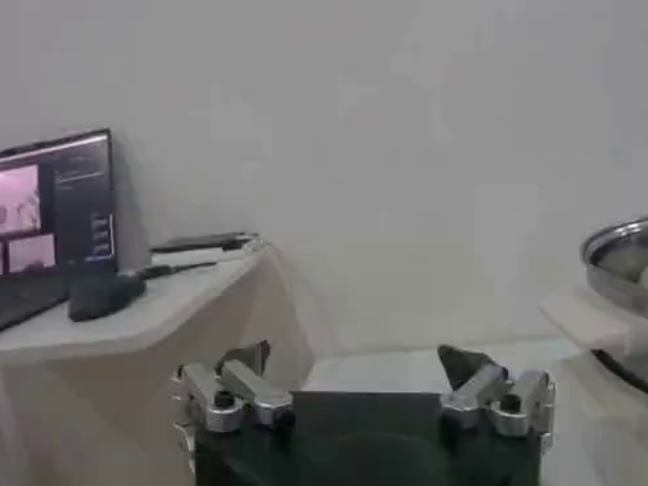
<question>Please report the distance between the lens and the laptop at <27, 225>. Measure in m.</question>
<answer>Estimated at 0.784 m.</answer>
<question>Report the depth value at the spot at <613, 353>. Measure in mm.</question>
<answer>It's 320 mm away.</answer>
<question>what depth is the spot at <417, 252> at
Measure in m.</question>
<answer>I'd estimate 0.694 m.</answer>
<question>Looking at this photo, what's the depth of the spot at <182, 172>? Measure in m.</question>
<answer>Around 0.761 m.</answer>
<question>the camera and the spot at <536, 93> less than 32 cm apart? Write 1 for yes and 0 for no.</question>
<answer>0</answer>
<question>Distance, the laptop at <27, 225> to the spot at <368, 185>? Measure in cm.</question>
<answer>Somewhere around 61.2 cm.</answer>
